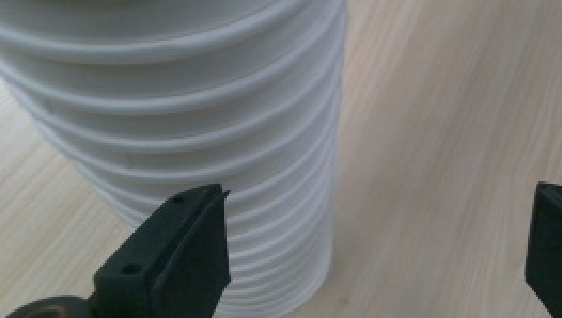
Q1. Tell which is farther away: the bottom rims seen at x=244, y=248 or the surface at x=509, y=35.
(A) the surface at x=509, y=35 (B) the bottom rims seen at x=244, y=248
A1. A

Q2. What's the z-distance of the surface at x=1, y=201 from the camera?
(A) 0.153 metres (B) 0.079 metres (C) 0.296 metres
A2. C

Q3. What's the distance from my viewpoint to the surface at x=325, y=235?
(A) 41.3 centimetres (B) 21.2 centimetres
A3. B

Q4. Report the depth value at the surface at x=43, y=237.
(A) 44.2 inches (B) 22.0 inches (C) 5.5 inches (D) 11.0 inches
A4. D

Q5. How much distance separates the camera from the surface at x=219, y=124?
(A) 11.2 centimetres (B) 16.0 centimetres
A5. A

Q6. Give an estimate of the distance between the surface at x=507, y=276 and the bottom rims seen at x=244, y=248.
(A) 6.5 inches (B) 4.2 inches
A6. A

